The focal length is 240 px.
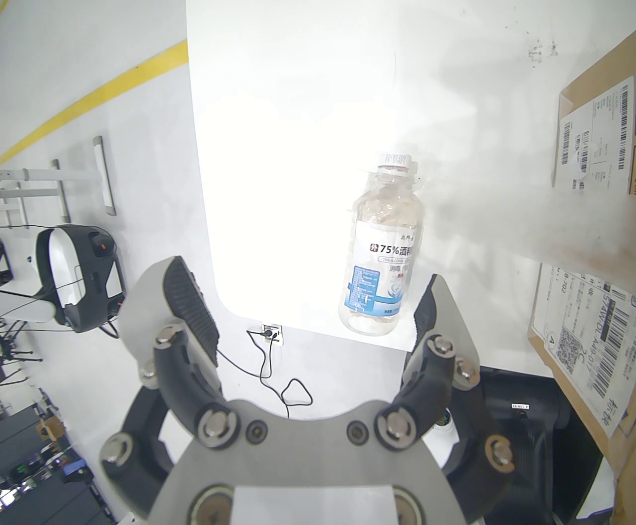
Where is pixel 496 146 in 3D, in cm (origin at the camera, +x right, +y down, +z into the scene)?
(17.3, -10.9, 21.0)

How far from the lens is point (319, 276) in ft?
1.050

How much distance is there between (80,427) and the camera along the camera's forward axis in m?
2.874

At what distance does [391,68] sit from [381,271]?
0.203 metres

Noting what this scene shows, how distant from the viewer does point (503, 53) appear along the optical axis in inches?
7.42

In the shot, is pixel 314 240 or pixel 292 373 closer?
pixel 314 240

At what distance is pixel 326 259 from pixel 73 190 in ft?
7.365

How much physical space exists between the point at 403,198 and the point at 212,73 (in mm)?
306

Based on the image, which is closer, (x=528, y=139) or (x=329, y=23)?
(x=528, y=139)

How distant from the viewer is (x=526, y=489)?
51.7 cm

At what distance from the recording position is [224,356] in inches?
52.65

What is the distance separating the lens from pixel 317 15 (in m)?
0.239

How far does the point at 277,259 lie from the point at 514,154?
0.286 meters

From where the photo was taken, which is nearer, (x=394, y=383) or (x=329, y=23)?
(x=329, y=23)

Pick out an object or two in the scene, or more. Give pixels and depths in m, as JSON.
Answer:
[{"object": "blue label", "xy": [379, 249], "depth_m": 0.219}]

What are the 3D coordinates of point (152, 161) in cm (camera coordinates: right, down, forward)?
(-84.8, -55.0, 123.7)

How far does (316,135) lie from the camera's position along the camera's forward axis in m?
0.275

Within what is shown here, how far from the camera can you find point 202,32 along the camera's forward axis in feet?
0.971
